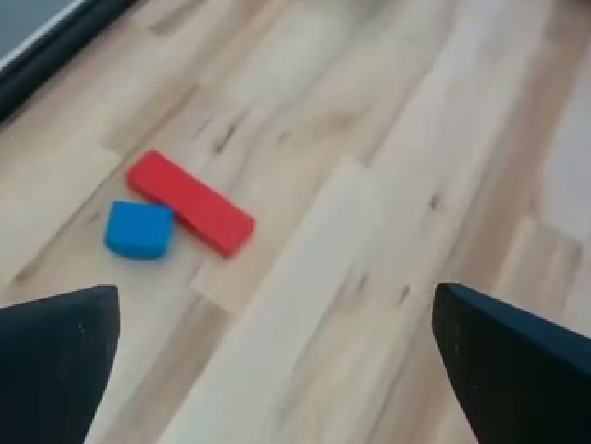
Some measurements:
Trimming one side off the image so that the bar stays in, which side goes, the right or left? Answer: right
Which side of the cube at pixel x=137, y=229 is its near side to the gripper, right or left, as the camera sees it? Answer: right
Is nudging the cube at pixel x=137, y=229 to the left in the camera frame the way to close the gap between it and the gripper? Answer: no
